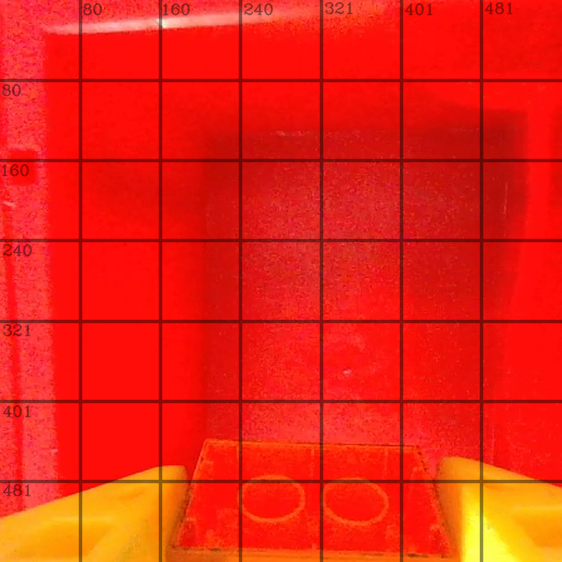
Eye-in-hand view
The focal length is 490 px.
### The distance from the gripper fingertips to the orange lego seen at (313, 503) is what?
0.3 cm

